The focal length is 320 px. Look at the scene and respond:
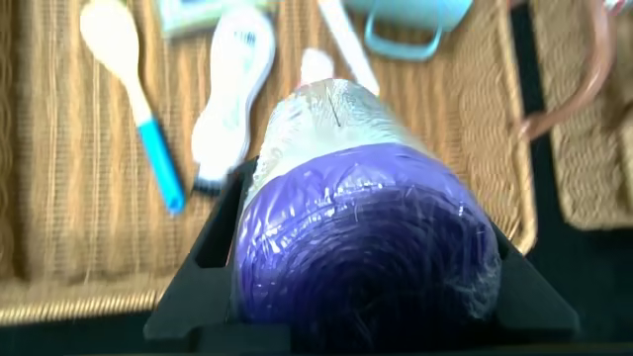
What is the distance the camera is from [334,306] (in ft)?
0.21

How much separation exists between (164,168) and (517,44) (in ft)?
1.19

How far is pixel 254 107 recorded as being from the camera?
0.27 meters

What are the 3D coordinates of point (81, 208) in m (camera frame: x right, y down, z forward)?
(-0.182, 0.025, 0.253)

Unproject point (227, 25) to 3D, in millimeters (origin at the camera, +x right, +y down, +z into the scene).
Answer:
(-63, -117, 245)

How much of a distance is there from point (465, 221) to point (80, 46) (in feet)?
1.05

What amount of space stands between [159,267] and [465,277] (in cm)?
25.2

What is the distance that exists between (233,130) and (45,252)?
6.96 inches

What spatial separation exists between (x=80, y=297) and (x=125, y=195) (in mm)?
85

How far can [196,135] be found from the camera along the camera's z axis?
232mm

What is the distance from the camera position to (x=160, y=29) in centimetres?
27.1

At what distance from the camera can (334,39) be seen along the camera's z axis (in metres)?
0.29

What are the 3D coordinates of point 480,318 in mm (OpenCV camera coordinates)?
(36, 30, 67)

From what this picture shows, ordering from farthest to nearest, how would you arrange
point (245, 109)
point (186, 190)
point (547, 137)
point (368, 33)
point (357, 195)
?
point (547, 137)
point (368, 33)
point (186, 190)
point (245, 109)
point (357, 195)

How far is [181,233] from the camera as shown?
10.27 inches

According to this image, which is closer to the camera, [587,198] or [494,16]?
[494,16]

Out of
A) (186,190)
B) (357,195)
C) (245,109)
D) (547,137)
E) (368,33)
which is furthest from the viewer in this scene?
(547,137)

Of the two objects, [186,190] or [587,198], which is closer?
[186,190]

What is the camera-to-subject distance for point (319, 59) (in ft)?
0.92

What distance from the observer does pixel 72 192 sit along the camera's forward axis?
0.25m

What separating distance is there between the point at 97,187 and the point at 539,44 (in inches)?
17.19

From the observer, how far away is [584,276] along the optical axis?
0.31 metres

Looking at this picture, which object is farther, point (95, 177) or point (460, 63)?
point (460, 63)
